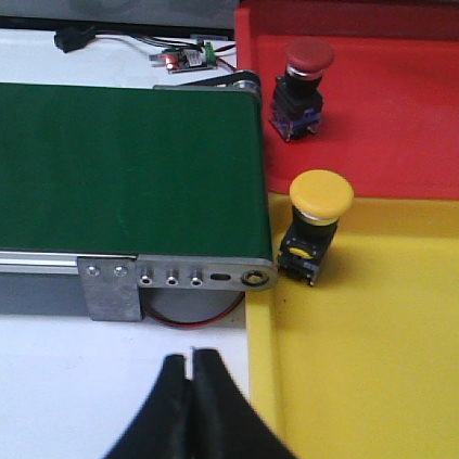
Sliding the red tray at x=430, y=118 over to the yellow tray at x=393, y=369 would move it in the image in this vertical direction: down.
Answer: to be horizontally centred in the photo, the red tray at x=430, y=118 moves left.
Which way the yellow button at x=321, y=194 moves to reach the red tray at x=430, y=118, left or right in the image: right.
